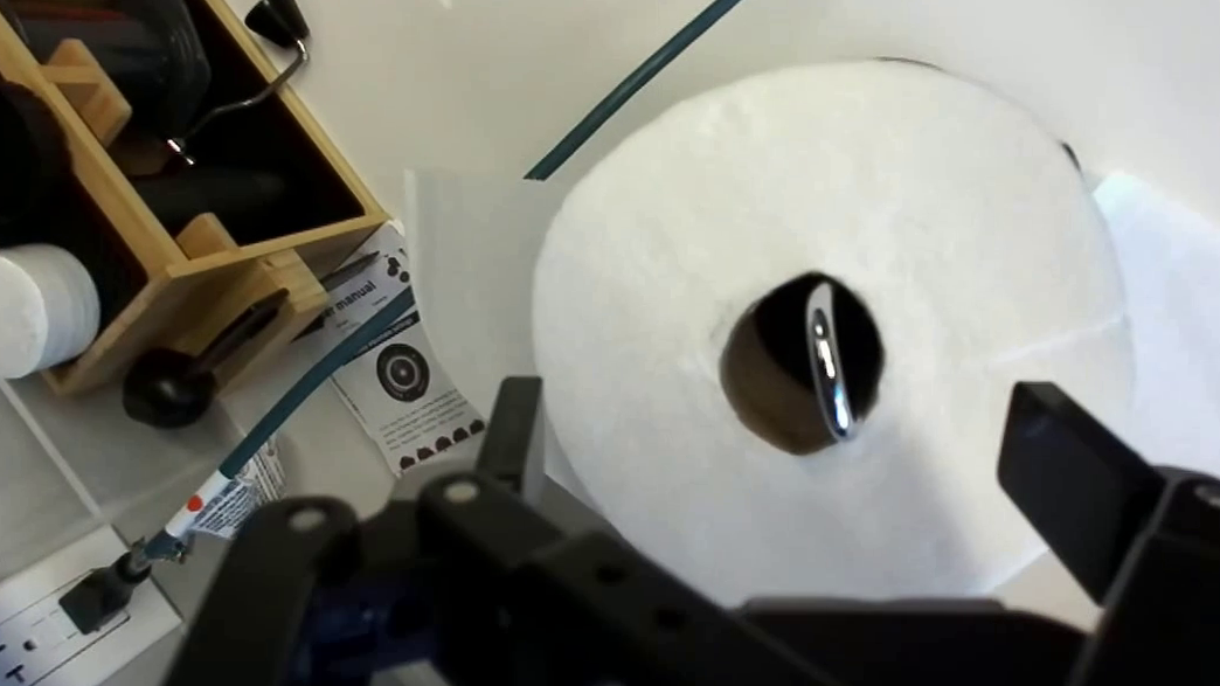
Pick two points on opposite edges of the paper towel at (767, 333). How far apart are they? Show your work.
Physical span: about 14.0 cm
Opposite edges: (535, 344), (1123, 318)
Span in pixels = sqrt((1123 - 535)^2 + (344 - 318)^2) = 589 px
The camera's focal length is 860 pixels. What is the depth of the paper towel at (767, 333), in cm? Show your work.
Depth = focal length * physical span / span in pixels = 860 * 14.0 / 589 = 20.4 cm
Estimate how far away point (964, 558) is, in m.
0.209
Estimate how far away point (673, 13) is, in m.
0.516
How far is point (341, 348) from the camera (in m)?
0.420
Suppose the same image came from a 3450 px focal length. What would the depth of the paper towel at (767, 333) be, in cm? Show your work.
Depth = focal length * physical span / span in pixels = 3450 * 14.0 / 589 = 82.0 cm
